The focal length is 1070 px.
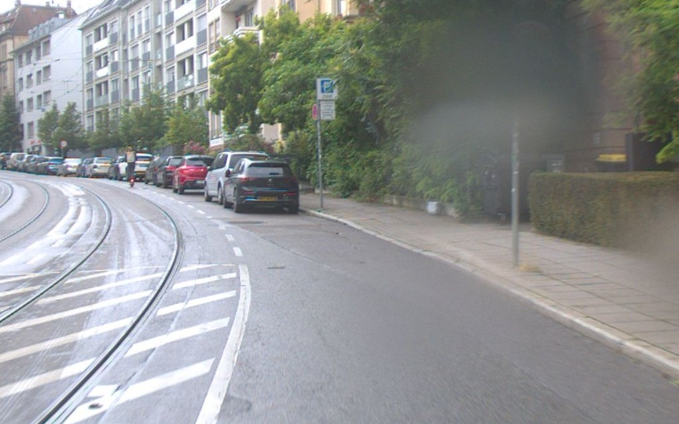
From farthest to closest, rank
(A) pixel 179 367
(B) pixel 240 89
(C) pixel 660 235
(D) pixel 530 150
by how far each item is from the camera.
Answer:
(B) pixel 240 89, (D) pixel 530 150, (C) pixel 660 235, (A) pixel 179 367

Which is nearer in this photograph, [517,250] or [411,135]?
[517,250]

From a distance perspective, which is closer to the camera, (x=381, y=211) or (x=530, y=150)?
(x=530, y=150)

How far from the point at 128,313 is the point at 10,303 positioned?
7.65ft

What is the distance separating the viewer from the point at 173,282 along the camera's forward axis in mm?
14580

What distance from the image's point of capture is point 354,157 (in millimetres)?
34032

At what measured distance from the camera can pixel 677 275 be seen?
1287 centimetres

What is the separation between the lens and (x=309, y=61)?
127 feet

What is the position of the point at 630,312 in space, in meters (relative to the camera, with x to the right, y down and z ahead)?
(2.82, 0.93, 10.26)

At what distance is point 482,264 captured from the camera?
15.2 metres

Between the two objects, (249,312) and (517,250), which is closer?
(249,312)

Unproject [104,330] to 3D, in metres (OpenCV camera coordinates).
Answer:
(-2.28, 1.10, 10.63)

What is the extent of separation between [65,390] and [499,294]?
561 cm

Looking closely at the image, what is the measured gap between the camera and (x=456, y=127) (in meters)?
24.0

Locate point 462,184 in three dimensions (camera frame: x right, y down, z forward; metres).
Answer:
(2.81, -0.58, 24.19)

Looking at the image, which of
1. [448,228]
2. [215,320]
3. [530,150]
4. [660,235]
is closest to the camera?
[215,320]

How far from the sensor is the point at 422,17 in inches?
945

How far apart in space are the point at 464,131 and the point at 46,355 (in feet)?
51.2

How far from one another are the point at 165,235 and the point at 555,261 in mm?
10955

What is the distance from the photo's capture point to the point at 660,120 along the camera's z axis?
14.6 metres

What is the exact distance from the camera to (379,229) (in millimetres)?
24034

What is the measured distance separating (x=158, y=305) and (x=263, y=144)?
4092cm

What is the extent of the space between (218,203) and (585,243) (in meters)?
19.8
